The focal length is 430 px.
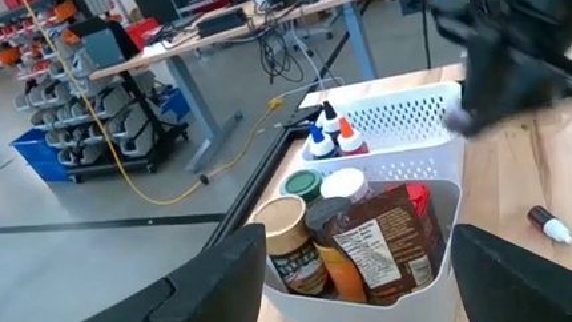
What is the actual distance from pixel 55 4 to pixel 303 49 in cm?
174.9

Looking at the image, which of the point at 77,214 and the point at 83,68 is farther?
the point at 77,214

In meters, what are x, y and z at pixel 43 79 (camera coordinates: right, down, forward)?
(-1.573, -0.531, 2.946)

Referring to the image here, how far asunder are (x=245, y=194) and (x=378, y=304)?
322mm

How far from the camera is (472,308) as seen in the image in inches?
3.56

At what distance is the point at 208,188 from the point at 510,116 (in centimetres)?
238.9

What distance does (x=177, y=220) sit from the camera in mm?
2452

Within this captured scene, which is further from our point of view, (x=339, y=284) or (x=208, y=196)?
(x=208, y=196)

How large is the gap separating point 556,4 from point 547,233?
21.7 cm

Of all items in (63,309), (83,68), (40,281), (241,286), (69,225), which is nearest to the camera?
(241,286)

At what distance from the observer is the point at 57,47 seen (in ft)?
8.899

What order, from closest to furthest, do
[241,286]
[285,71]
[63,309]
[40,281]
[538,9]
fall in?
1. [241,286]
2. [538,9]
3. [63,309]
4. [40,281]
5. [285,71]

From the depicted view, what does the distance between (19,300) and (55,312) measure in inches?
14.64

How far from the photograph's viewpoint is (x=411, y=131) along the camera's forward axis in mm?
602

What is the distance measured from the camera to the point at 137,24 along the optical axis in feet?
8.849

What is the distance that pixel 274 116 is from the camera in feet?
10.320

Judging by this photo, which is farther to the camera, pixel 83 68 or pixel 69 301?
pixel 83 68

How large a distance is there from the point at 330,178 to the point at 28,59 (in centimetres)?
321.1

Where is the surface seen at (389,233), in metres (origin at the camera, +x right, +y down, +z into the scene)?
(0.087, 0.061, 0.357)

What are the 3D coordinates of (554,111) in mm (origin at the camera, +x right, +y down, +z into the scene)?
(361, -67, 550)

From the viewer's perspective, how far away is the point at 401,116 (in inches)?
23.97

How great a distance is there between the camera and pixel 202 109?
3.034 meters

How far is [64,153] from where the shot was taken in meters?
3.393
